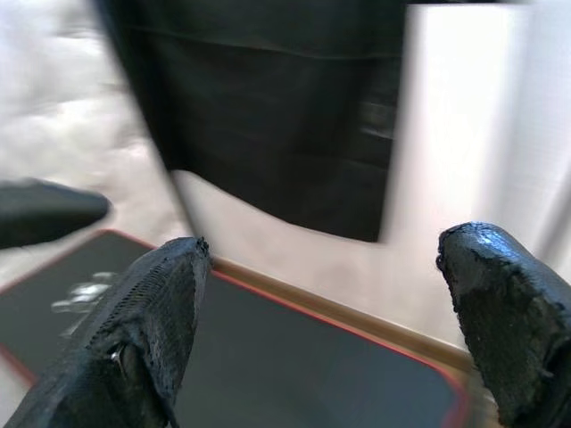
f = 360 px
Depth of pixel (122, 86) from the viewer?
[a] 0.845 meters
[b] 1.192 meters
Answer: a
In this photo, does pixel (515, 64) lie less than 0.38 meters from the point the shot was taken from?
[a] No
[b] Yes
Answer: a
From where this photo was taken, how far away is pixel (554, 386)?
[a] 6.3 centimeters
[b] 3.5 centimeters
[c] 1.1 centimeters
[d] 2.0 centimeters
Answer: a
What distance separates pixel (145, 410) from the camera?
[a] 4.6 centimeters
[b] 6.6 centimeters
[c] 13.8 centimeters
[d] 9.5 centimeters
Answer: b
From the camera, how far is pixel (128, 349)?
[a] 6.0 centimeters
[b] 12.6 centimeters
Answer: a
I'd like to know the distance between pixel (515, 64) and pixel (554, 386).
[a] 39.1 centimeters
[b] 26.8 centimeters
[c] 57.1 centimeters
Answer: c
